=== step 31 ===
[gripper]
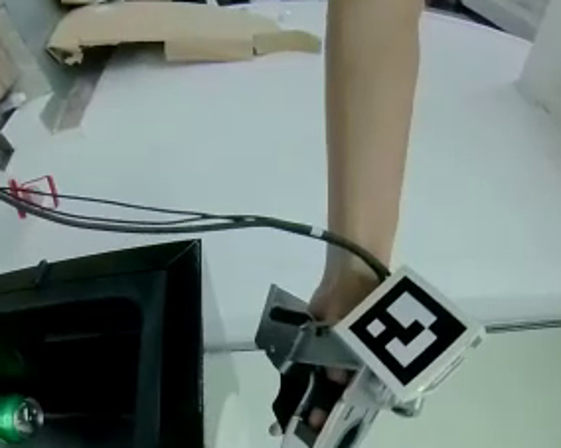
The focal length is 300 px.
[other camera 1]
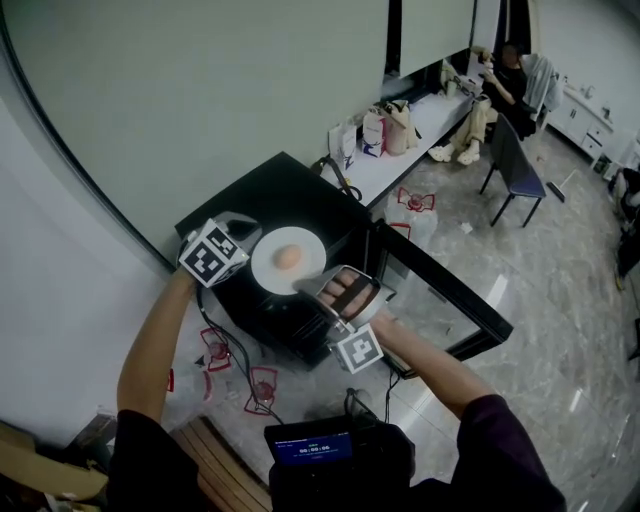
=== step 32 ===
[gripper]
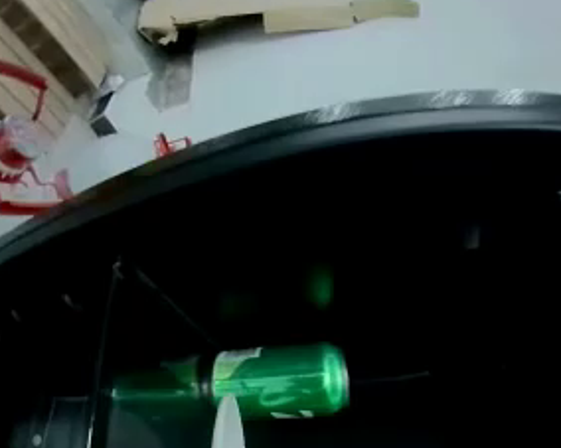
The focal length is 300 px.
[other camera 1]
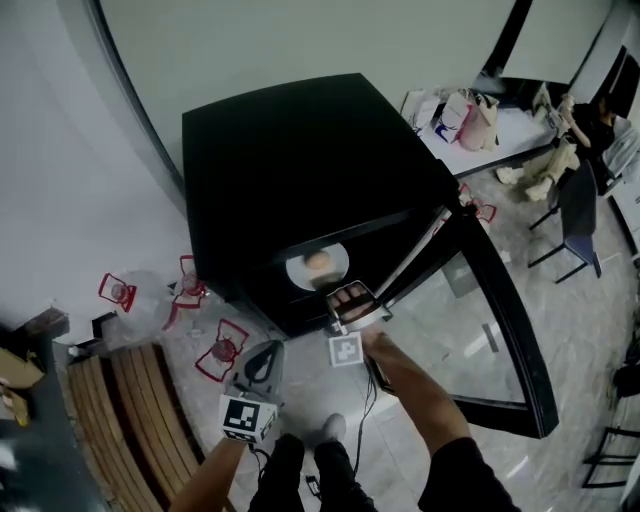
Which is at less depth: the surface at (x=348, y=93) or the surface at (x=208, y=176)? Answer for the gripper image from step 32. surface at (x=208, y=176)
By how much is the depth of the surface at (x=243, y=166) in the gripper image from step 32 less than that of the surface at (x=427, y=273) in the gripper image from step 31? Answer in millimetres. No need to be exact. 655
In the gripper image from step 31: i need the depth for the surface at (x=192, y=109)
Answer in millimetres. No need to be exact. 1312
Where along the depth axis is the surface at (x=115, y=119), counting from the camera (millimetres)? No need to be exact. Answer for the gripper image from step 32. 1326
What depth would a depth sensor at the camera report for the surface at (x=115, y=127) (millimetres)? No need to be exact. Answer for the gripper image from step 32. 1321
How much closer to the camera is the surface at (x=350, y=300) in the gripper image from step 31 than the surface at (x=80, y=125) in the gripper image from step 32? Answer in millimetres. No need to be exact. 980
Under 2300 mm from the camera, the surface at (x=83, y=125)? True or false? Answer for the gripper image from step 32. true
